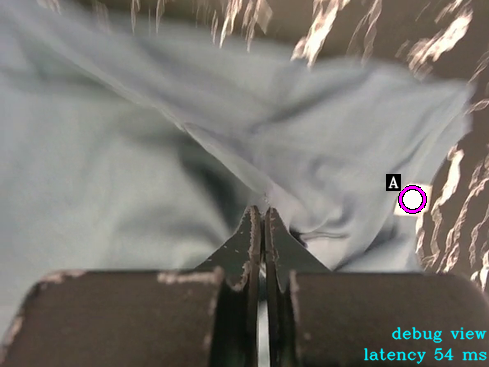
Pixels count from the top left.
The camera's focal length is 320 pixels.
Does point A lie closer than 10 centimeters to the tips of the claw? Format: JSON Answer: {"result": false}
